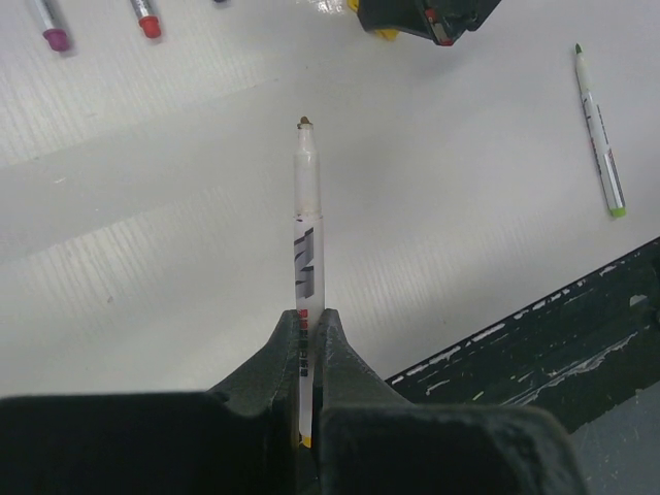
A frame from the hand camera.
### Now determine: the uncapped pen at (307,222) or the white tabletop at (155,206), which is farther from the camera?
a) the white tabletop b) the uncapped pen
a

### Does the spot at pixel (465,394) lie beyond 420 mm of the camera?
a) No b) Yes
a

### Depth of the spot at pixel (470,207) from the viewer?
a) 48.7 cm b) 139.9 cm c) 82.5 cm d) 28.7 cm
d

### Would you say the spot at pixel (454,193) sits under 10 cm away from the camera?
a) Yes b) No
b

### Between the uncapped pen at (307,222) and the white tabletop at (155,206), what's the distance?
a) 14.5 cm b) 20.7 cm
a

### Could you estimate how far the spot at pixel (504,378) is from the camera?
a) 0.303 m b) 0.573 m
a

